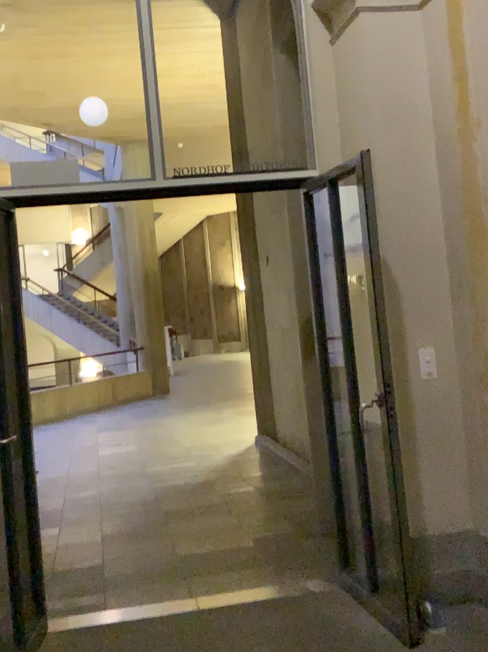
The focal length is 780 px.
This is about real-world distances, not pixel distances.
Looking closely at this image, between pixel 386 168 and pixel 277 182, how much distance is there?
0.55m

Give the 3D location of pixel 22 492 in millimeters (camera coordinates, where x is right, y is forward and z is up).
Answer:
(-1037, 3655, -777)

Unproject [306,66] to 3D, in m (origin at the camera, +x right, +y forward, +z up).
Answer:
(0.37, 4.57, 1.55)

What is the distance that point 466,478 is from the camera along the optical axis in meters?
3.77

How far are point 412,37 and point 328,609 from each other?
2.76 m

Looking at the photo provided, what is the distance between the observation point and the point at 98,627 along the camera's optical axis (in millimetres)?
3808

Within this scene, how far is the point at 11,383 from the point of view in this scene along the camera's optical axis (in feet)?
11.3

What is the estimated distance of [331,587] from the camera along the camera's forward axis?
4.05 m

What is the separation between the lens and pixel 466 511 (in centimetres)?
378

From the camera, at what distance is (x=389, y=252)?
3.82 metres

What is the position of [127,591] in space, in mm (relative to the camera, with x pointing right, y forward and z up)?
(-615, 4196, -1393)

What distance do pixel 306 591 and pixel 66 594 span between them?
49.9 inches

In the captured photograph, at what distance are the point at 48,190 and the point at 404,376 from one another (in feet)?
6.57

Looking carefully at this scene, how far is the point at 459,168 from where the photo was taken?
11.9ft

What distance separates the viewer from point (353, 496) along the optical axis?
4.07 metres

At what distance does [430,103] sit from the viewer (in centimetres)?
369

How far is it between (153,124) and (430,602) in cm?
271

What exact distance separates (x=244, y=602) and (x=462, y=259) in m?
1.98
